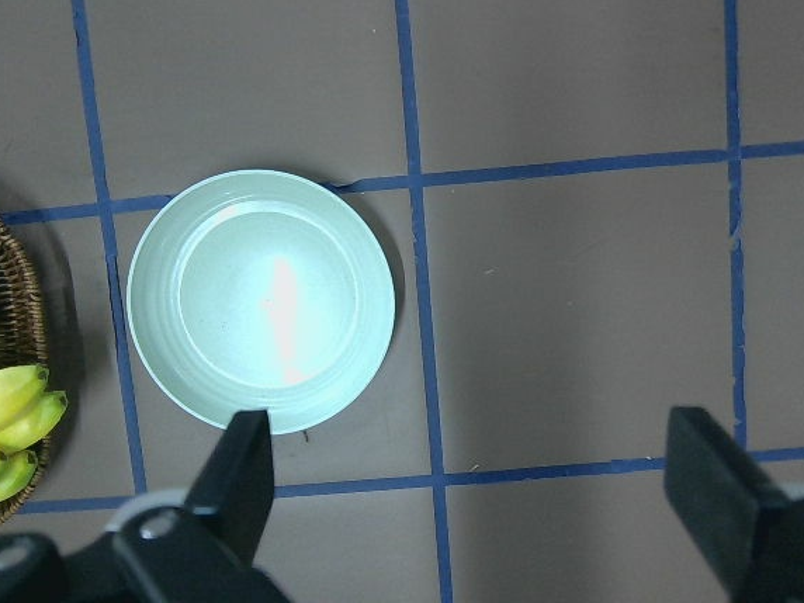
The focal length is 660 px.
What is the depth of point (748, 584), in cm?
8.4
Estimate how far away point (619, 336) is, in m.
0.506
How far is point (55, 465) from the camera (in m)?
0.526
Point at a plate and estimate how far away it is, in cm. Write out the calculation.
Position in the image: (260, 283)
Edges: (127, 284), (393, 316)
Size in the image = √((393 - 127)² + (316 - 284)²) = 268 px
Actual size ≈ 19.7 cm
Depth = focal length × actual size / size in the image = 660 × 19.7 / 268 = 48.5 cm
